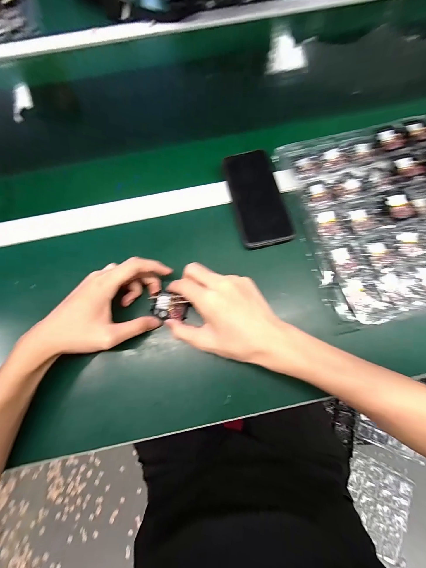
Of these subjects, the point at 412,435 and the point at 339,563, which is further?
the point at 339,563

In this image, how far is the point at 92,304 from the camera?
10.27 inches

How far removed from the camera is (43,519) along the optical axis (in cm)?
89.3

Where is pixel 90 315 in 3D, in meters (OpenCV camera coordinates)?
(-0.135, 0.034, 0.260)

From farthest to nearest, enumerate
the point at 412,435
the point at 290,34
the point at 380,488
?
the point at 380,488
the point at 290,34
the point at 412,435

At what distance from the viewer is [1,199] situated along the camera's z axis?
0.450 m

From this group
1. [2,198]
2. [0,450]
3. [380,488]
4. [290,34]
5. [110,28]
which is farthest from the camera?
[380,488]

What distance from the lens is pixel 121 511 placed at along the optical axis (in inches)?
34.51

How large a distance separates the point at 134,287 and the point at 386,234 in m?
0.359

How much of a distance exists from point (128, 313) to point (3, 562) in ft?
4.262

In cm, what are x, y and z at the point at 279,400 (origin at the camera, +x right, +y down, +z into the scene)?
(9.1, 15.9, 32.0)

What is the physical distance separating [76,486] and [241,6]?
62.76 inches

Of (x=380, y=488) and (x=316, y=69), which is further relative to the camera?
(x=380, y=488)

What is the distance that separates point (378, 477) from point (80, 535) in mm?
1110

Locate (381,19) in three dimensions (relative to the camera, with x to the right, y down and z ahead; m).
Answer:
(0.427, -0.672, 0.598)

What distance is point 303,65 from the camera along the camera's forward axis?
69.1 centimetres

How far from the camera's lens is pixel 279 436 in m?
0.455

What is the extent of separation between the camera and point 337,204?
34.7 centimetres

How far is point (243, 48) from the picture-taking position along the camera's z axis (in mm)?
668

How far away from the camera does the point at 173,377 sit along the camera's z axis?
12.23 inches

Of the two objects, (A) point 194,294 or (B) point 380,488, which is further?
(B) point 380,488

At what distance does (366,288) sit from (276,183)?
0.657 ft

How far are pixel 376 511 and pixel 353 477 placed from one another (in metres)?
0.111
